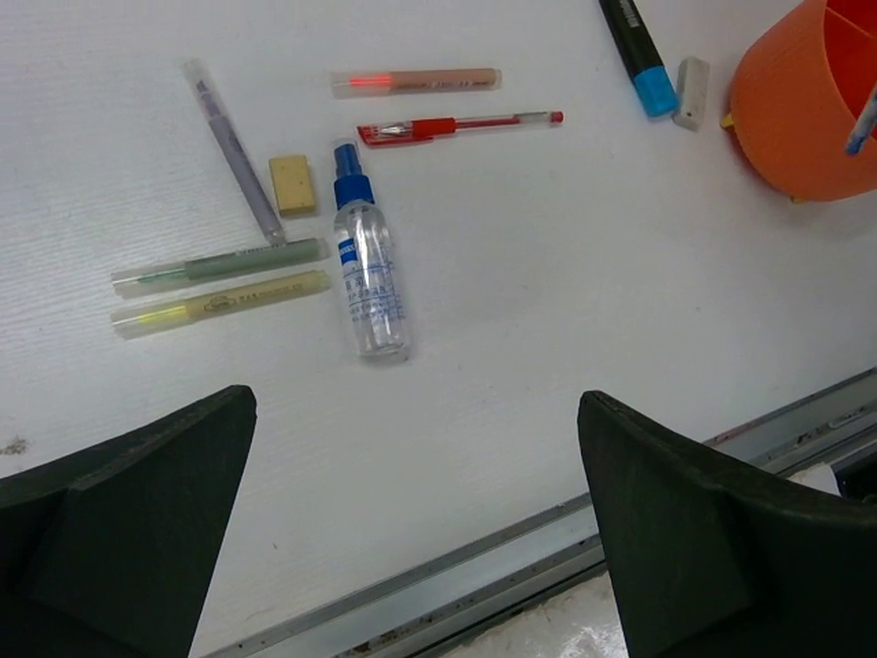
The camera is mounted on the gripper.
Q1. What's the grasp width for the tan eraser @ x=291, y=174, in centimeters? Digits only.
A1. 2.1

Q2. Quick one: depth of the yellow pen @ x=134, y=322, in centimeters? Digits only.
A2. 28.9

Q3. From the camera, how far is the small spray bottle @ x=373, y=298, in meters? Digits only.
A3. 0.304

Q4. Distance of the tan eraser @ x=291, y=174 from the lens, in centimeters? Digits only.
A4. 31.8

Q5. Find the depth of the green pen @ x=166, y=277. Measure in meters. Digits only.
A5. 0.298

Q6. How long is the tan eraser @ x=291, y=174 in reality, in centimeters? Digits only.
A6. 3.5

